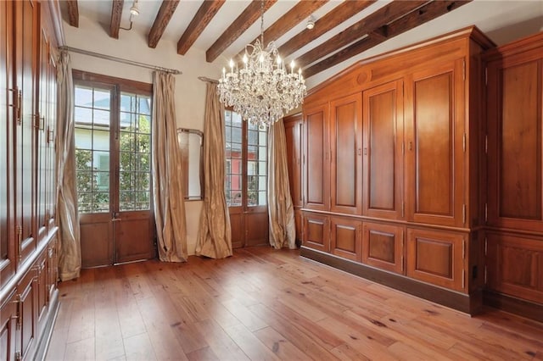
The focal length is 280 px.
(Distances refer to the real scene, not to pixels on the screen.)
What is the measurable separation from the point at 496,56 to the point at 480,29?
1.91 feet

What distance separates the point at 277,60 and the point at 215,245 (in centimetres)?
316

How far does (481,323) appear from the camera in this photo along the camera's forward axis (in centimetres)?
254

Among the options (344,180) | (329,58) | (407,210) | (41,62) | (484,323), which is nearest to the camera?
(41,62)

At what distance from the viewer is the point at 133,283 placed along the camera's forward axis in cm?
345

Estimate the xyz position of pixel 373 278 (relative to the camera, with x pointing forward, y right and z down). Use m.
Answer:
(3.54, 1.31, 1.26)

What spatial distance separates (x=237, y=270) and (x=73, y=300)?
6.34 feet

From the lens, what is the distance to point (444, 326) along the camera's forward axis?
2475 mm

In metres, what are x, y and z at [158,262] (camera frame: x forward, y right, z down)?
(4.30, -1.77, 1.28)

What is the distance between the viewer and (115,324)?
2.48 meters

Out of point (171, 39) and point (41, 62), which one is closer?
point (41, 62)

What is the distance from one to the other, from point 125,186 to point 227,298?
2.45 metres

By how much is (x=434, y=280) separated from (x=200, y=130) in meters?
4.04

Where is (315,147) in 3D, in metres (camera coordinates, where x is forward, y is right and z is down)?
(4.43, 0.70, -0.53)

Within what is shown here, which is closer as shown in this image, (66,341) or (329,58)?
(66,341)

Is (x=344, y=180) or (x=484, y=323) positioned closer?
(x=484, y=323)

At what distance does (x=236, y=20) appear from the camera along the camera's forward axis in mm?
3756

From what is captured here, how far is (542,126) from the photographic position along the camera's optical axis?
2.54 metres

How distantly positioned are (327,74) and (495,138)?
294 centimetres

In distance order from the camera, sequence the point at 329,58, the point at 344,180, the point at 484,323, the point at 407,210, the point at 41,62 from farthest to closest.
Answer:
the point at 329,58, the point at 344,180, the point at 407,210, the point at 484,323, the point at 41,62

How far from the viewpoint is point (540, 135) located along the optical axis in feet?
8.36

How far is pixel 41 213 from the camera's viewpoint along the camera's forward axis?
6.97 ft

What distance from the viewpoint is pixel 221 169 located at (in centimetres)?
485
